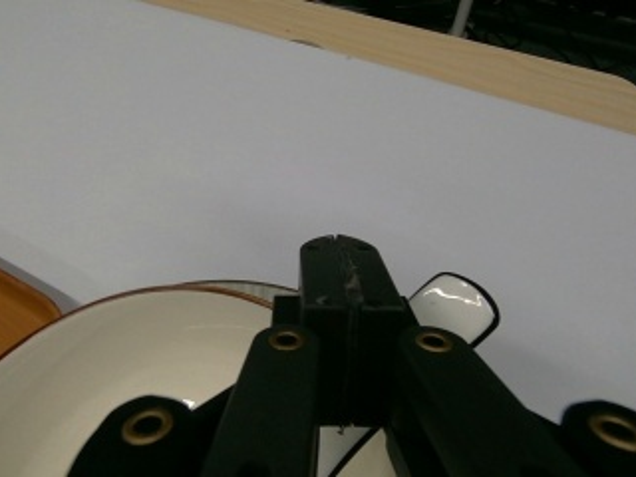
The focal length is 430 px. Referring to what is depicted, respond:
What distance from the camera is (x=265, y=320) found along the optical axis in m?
0.09

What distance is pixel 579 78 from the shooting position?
0.32 m

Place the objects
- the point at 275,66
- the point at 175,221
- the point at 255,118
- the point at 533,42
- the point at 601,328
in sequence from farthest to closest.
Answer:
1. the point at 533,42
2. the point at 275,66
3. the point at 255,118
4. the point at 175,221
5. the point at 601,328

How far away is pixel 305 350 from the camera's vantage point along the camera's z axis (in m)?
0.07

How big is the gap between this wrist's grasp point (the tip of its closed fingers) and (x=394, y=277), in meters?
0.09

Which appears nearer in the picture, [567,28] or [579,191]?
[579,191]

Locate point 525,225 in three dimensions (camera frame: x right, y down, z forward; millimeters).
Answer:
(102, -6, 218)

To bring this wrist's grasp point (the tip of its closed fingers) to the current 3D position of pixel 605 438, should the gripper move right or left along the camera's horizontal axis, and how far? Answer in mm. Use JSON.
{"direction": "right", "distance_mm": 34}

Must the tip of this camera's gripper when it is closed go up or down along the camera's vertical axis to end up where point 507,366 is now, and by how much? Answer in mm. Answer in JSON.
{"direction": "down", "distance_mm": 43}

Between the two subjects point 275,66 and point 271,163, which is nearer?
point 271,163

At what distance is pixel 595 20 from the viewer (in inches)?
64.04

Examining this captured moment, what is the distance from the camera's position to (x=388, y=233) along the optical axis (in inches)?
8.40

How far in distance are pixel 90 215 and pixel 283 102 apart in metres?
0.13

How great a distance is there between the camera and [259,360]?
6.7cm

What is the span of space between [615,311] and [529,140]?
0.11 metres

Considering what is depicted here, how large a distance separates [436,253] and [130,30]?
0.28m

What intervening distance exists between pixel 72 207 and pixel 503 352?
217 millimetres

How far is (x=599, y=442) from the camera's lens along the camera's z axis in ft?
0.18

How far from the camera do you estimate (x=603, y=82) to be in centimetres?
32.3

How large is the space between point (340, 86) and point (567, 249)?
6.30 inches

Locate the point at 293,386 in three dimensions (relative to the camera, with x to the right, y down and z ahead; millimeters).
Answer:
(-4, 21, 62)

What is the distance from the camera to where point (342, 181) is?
0.760 feet

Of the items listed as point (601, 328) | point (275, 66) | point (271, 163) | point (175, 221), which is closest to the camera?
point (601, 328)

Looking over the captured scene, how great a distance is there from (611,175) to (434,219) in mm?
103

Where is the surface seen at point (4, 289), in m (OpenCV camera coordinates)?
(-0.142, 0.023, 0.185)

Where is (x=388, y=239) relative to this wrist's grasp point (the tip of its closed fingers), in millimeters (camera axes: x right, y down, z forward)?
(32, -8, 99)

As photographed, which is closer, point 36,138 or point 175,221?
point 175,221
